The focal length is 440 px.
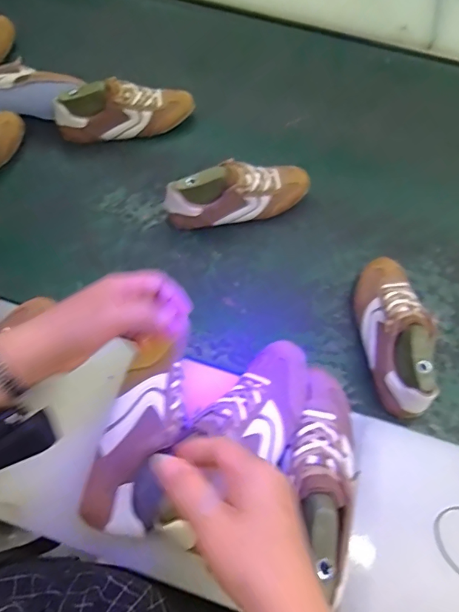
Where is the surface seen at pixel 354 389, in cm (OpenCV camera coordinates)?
(18.0, 12.0, 63.4)

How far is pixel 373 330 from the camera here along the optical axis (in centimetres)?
64.4

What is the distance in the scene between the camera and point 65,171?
79.5 centimetres

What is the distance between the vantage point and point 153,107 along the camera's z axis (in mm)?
815

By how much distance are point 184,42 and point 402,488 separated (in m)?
1.092

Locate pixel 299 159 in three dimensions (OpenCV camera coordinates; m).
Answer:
(0.132, -0.275, 0.819)

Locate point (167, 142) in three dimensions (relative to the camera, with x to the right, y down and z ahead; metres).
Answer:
(-0.118, -0.312, 0.834)

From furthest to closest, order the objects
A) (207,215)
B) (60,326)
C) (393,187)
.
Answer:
(393,187), (207,215), (60,326)

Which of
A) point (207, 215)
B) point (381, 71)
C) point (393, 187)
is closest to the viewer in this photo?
point (207, 215)

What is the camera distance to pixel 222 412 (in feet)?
1.588

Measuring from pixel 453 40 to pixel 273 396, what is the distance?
0.968 m

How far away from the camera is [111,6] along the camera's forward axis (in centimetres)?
106.0

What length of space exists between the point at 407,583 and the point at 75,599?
35.2 centimetres

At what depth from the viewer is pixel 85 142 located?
0.816 m

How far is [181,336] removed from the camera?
0.525 m

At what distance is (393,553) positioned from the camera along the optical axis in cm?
49.7

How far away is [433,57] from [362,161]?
37.7 centimetres

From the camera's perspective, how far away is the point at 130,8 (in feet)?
3.475

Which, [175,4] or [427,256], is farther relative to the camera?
[175,4]

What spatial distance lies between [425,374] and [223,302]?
11.88 inches

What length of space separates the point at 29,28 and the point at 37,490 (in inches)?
43.15

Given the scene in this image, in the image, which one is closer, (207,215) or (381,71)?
(207,215)
